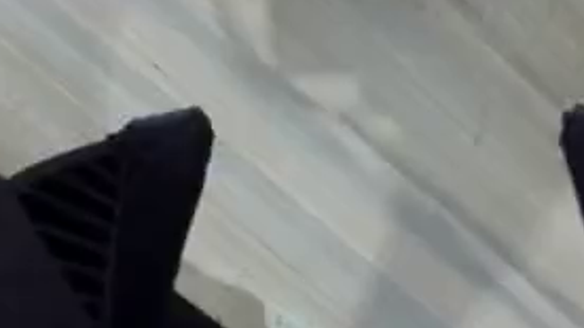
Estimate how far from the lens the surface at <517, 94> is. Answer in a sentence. That's 16.4 inches.
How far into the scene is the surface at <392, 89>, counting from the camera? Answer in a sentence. It's 16.6 inches away.
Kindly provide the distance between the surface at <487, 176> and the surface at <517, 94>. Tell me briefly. Approximately 2.1 inches.
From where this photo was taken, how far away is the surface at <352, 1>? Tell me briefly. Maybe 15.8 inches.
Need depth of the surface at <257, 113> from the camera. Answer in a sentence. It's 17.2 inches away.
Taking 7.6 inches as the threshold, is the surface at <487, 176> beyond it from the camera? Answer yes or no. Yes.
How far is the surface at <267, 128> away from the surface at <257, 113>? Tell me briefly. Roughly 0.4 inches.
